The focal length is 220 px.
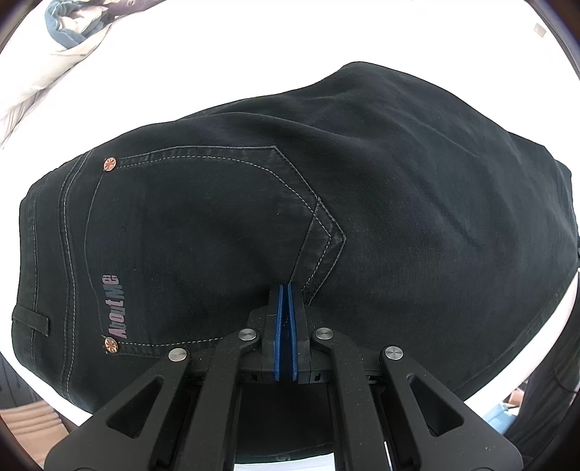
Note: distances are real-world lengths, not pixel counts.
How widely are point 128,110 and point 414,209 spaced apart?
25.6 centimetres

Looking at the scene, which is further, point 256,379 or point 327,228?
point 327,228

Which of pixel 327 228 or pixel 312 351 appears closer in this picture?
pixel 312 351

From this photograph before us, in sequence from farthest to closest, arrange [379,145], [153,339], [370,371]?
[379,145], [153,339], [370,371]

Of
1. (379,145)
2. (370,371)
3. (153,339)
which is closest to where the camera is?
(370,371)

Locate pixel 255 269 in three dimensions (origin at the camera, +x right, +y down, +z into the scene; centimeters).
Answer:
(-1.7, 1.7, 11.9)

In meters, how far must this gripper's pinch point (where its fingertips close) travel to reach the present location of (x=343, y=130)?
0.114

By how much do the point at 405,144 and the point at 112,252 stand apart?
0.683 ft

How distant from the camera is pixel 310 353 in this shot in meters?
0.076

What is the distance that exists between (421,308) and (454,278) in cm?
3.8

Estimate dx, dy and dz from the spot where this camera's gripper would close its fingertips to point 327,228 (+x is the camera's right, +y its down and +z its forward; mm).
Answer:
(22, -39, -8)

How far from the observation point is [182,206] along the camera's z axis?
4.59 inches

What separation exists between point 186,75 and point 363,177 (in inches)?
7.65

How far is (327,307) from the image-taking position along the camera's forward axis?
0.389 feet

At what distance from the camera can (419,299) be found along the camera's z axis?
0.400ft

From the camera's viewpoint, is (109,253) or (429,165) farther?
(429,165)

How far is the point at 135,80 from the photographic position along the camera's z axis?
0.539ft

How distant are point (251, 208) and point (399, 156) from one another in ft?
0.334

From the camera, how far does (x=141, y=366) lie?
96 millimetres

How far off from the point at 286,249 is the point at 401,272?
0.070 metres

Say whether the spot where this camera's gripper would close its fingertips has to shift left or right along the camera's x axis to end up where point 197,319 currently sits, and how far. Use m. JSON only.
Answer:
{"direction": "left", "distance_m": 0.049}

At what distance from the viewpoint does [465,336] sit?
0.384ft

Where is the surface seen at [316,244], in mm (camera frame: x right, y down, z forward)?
(16, 4, 122)

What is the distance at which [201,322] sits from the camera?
0.363 feet

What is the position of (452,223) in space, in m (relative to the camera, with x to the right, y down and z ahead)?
(0.122, -0.010, 0.134)

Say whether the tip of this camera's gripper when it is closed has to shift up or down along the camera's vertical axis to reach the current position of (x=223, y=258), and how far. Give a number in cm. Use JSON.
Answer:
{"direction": "up", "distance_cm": 2.3}

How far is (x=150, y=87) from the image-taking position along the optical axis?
0.521 ft
